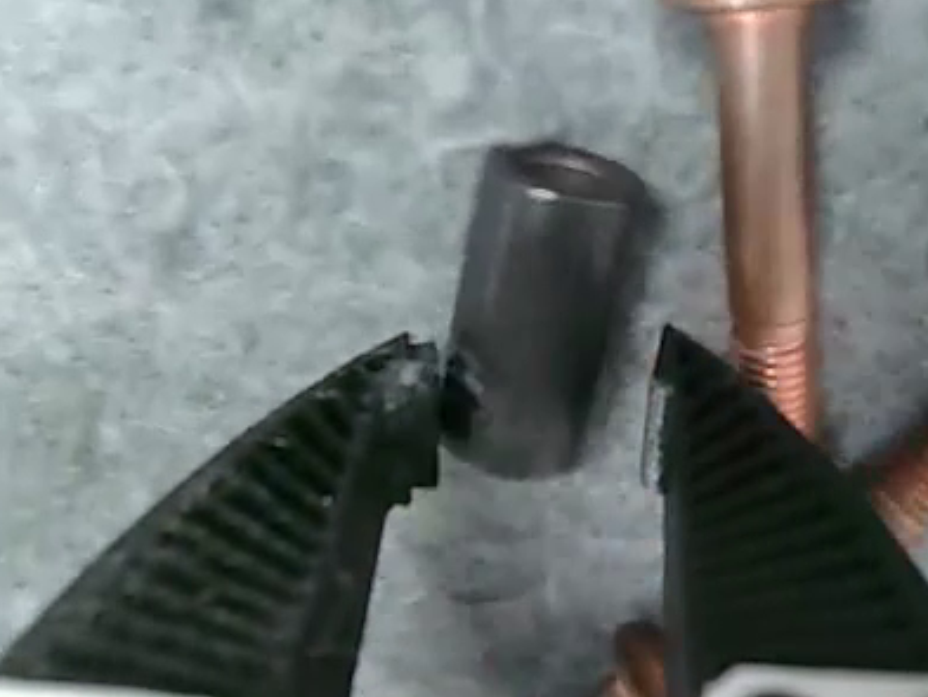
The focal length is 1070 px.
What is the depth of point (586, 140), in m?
0.122
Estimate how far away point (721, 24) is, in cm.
10.8
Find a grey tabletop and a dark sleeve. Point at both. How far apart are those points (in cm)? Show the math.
Grey tabletop: at (57, 142), depth ≈ 12.9 cm
Dark sleeve: at (539, 291), depth ≈ 11.5 cm
Offset across the image ≈ 6.0 cm
Depth offset = 12.9 − 11.5 = 1.4 cm
Straight-line distance = √(offset across the image² + depth offset²) = √(6.0² + 1.4²) = 6.2 cm
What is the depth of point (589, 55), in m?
0.119
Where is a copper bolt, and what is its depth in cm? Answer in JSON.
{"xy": [756, 142], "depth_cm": 11.2}
